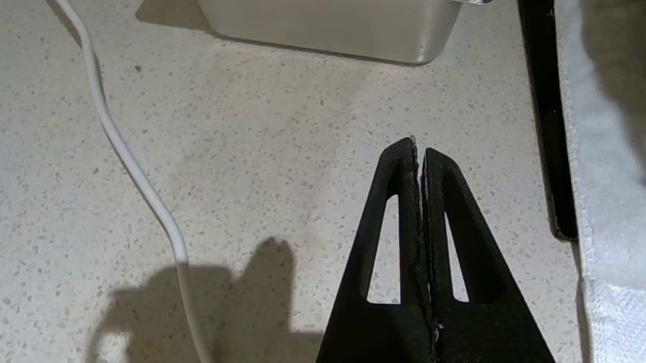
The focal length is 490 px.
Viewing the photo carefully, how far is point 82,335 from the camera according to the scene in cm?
29.6

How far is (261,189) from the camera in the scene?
1.130 feet

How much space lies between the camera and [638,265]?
0.297m

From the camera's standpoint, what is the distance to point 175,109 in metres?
0.386

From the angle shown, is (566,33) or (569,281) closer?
(569,281)

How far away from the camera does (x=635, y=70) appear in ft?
1.258

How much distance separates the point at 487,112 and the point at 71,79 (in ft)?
1.089

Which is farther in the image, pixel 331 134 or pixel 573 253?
pixel 331 134

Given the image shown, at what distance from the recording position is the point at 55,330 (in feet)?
0.981

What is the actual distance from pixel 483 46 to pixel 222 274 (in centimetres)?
28.4

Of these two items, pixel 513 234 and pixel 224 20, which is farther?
pixel 224 20

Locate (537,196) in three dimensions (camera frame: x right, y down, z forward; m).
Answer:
(0.151, 0.010, 0.331)

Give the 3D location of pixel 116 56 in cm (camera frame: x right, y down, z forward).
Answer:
(-17.0, -10.4, 42.0)

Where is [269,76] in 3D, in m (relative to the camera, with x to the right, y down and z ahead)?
(-0.043, -0.085, 0.402)

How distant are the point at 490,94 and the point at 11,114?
0.371m

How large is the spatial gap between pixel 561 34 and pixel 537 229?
7.52 inches

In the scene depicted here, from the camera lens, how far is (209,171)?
354 mm

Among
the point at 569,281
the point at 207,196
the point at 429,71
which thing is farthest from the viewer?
the point at 429,71

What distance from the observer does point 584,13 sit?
0.418m

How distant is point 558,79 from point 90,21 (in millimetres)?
405

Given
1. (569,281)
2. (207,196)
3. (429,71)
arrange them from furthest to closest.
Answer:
1. (429,71)
2. (207,196)
3. (569,281)

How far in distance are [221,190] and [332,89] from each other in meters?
0.120

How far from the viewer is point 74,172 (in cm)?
35.8
